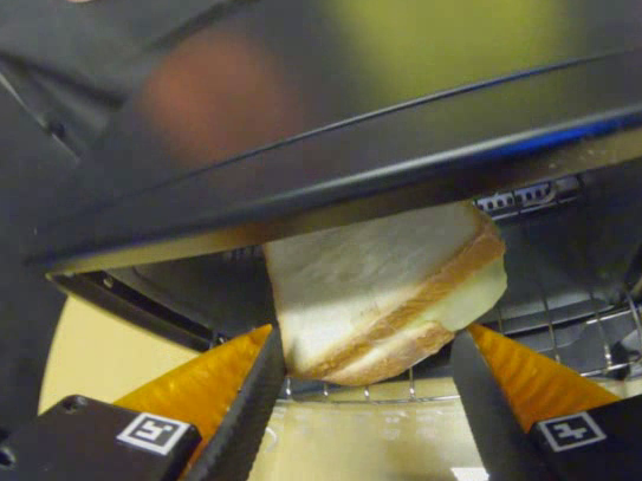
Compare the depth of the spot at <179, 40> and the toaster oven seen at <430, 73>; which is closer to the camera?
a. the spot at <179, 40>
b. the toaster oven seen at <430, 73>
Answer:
b
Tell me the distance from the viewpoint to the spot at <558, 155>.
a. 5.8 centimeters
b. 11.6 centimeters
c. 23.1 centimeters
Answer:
a
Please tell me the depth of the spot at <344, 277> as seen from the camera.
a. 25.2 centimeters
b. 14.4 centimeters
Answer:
b
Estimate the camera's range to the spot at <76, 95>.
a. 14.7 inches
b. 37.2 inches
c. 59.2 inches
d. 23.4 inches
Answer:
d
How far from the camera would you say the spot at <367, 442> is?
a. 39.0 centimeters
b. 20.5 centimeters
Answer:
b
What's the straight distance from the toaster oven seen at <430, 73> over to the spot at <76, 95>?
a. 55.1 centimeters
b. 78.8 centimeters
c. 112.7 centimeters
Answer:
b
